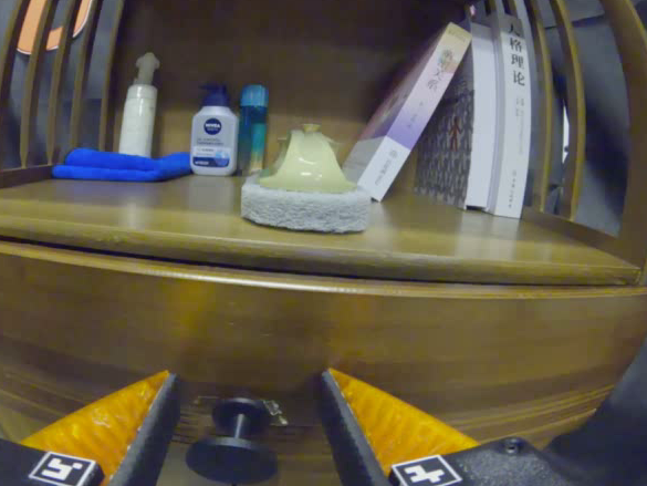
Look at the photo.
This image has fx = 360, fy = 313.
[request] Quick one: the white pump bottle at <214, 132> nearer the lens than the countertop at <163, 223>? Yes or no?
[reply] no
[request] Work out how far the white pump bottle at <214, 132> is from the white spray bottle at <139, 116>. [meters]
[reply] 0.112 meters
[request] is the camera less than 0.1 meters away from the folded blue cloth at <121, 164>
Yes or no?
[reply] no
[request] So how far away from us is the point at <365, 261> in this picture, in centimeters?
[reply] 15.2 centimeters
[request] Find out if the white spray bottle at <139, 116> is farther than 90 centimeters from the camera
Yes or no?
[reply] no
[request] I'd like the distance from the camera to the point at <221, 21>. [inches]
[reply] 16.3 inches
